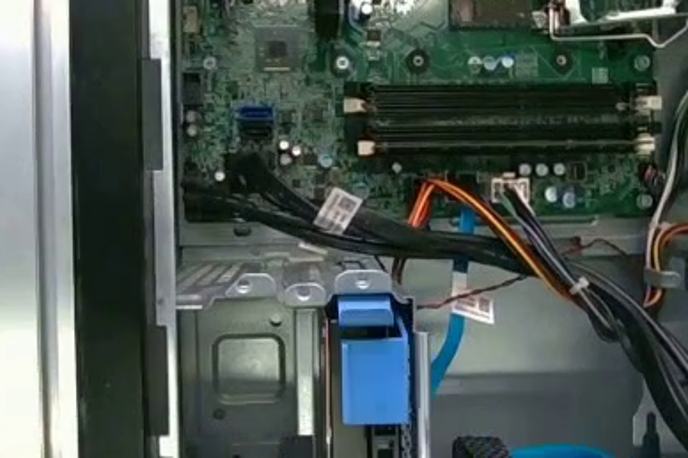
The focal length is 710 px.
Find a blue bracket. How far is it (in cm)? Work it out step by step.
Pixel: (371, 329)
Opposite edges: (371, 295), (377, 424)
Size in pixels = √((377 - 371)² + (424 - 295)²) = 129 px
Actual size ≈ 4.0 cm
Depth = focal length · actual size / size in pixels = 710 · 4.0 / 129 = 22.0 cm
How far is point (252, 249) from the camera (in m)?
0.349
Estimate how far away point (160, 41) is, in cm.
20.2
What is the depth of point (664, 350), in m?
0.285
